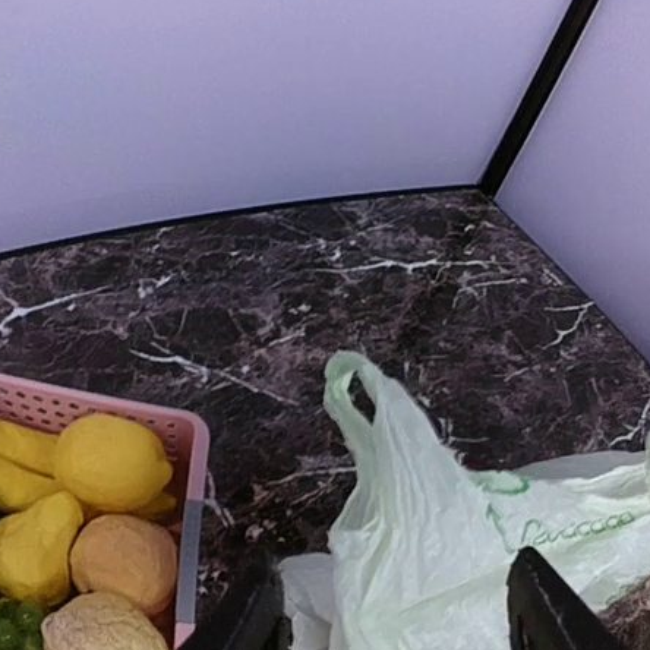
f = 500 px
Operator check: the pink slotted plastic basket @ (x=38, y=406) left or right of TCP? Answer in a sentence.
Compared with the jaws, the pink slotted plastic basket is off to the left.
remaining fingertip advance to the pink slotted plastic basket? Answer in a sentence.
Projected onto the approach axis, the distance from the fingertips to the pink slotted plastic basket comes to 184 mm.
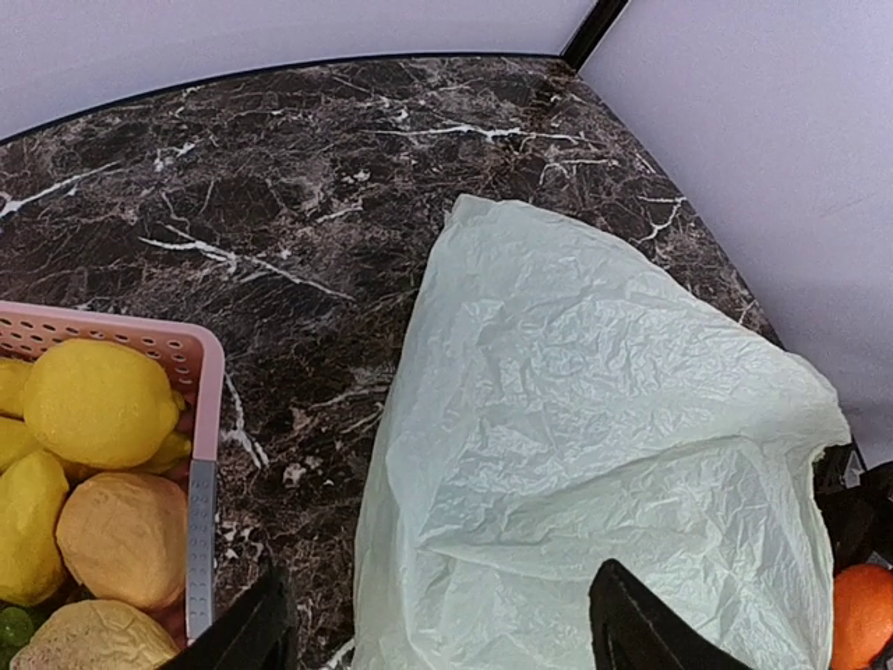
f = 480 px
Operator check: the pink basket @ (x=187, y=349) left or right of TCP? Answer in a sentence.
Compared with the jaws, the pink basket is off to the left.
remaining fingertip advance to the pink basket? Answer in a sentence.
Projected onto the approach axis, the distance from the fingertips to the pink basket comes to 134 mm.
